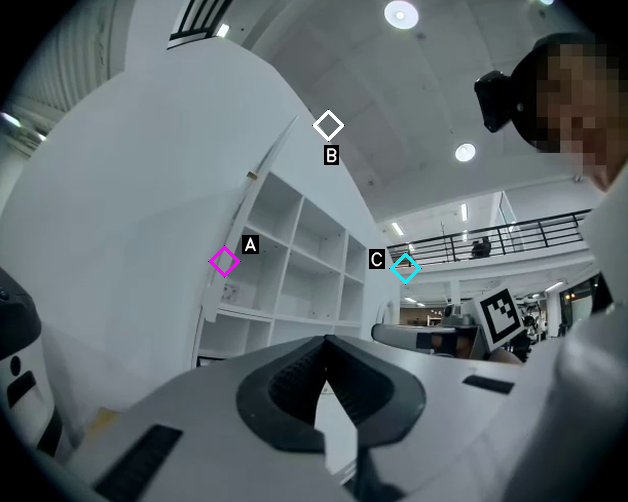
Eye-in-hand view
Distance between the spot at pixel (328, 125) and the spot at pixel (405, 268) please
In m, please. 4.61
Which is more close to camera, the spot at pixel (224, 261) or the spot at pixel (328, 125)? spot at pixel (224, 261)
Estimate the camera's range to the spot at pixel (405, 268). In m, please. 3.91
